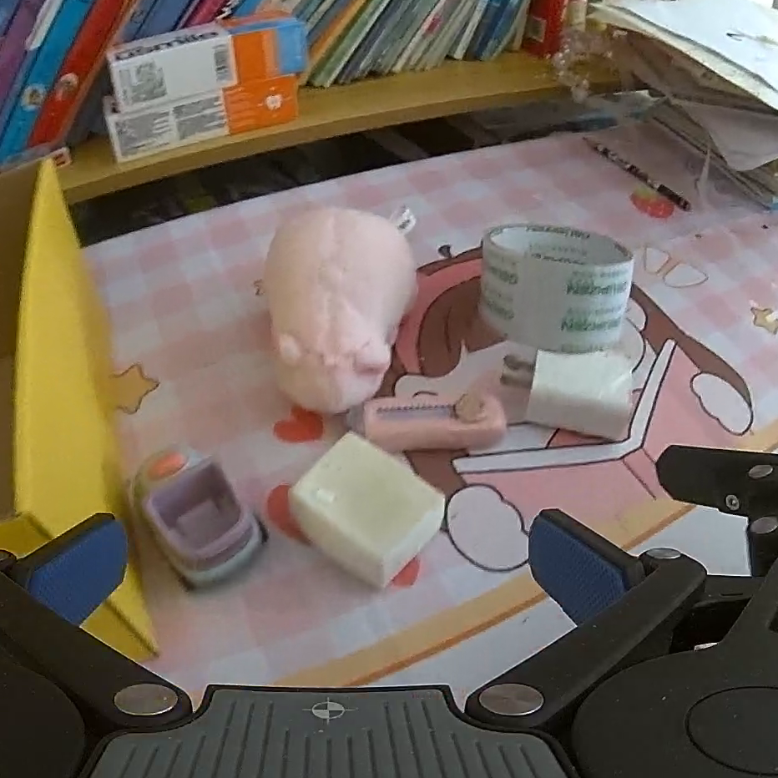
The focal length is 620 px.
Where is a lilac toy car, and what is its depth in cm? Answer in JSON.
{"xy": [200, 522], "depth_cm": 22.8}
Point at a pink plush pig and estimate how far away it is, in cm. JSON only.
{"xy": [338, 305], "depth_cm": 27.1}
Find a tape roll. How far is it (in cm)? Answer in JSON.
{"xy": [559, 288], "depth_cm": 27.7}
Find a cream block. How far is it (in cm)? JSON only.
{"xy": [367, 517], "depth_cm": 23.6}
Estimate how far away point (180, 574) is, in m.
0.235
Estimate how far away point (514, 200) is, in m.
0.435
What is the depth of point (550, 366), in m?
0.286
